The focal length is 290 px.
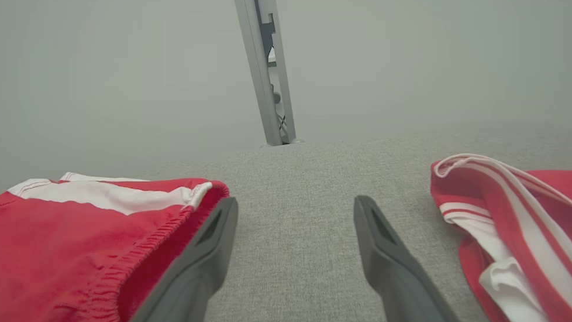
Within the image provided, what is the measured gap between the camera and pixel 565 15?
1.742 ft

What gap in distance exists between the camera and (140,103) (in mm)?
645

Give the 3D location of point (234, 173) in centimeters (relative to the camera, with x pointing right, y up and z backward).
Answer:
(-5.7, -1.3, -31.6)

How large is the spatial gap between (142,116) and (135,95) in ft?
0.16

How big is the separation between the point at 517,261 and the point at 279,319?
0.12 meters

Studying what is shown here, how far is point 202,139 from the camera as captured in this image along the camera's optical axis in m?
0.68

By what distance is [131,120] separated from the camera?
65.9 centimetres

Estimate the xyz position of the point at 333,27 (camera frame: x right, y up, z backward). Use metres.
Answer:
(0.092, 0.260, -0.574)

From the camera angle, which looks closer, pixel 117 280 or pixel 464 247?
pixel 117 280

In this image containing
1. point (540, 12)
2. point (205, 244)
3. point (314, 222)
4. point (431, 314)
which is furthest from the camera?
point (540, 12)

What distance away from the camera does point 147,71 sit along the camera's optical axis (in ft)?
2.02

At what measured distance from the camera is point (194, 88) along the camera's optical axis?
0.63 metres

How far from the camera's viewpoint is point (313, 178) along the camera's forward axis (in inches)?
11.01

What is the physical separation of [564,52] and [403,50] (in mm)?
326

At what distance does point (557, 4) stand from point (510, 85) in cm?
15.7

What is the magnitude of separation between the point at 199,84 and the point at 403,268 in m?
0.62

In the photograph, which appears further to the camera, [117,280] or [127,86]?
[127,86]

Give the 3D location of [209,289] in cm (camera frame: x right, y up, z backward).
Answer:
(-2.2, -3.6, -8.0)

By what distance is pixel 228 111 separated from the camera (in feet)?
2.15

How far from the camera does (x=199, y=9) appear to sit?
569mm

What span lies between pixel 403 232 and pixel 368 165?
0.336 feet

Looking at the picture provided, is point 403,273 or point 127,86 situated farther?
point 127,86

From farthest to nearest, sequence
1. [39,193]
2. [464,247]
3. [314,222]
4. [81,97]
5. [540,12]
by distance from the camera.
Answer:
1. [81,97]
2. [540,12]
3. [39,193]
4. [314,222]
5. [464,247]
